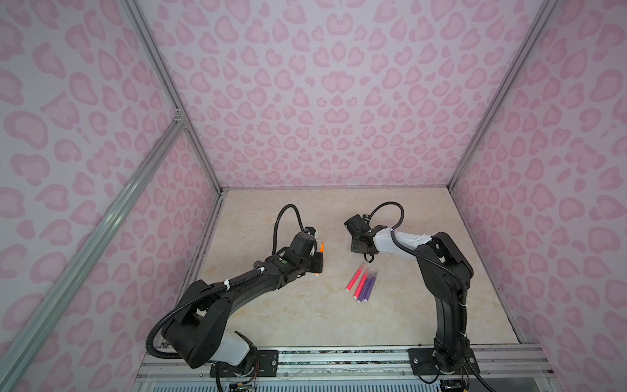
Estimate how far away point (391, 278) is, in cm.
93.5
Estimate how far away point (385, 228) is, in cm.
73.3
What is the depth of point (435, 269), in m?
0.529
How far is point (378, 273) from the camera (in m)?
0.936
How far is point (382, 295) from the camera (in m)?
0.888
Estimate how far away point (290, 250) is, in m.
0.688
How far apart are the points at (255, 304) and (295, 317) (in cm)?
15.1
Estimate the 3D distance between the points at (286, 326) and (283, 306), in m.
0.068
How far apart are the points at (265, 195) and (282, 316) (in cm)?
59.7
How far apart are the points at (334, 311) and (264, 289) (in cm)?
37.2
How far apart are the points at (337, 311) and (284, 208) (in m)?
0.423
